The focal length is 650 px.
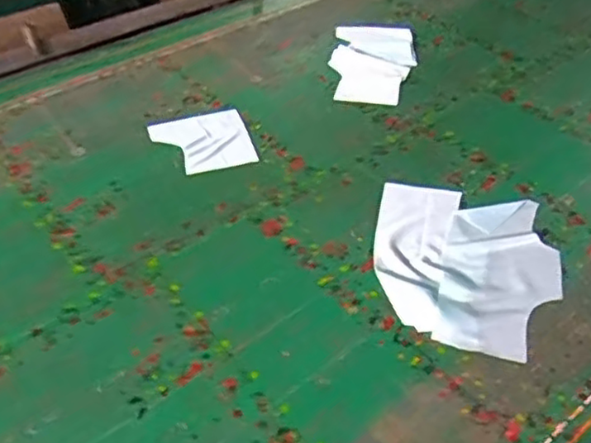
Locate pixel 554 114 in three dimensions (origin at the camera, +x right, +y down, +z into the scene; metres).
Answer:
(0.429, -0.177, 1.056)

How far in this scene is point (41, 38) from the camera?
1326mm

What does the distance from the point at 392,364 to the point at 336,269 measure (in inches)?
6.16

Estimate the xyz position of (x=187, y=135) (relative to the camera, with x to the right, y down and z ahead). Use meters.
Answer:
(-0.176, -0.139, 1.067)

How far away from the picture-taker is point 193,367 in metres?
0.73

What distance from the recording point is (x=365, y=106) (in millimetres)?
1122

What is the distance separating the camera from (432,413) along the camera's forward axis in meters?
0.68

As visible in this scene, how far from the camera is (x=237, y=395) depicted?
2.325 ft

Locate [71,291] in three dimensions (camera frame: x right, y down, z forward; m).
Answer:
(-0.280, 0.087, 0.827)

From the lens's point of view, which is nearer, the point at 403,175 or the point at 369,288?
the point at 369,288

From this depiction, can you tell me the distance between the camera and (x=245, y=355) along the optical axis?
74.4cm

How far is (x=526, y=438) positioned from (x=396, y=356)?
161 mm

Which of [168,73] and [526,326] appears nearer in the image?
[526,326]

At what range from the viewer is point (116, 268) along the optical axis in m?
0.85

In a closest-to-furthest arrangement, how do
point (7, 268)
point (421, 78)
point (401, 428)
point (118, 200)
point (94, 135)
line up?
1. point (401, 428)
2. point (7, 268)
3. point (118, 200)
4. point (94, 135)
5. point (421, 78)

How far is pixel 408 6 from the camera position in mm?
1371

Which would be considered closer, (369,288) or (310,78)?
(369,288)

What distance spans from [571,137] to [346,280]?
47.1 centimetres

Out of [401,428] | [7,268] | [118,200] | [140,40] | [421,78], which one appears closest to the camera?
[401,428]

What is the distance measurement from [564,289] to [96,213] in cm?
63.9

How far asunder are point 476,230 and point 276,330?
0.31m

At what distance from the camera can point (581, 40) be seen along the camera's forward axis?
1.25m

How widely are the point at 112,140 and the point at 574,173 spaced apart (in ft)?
2.39
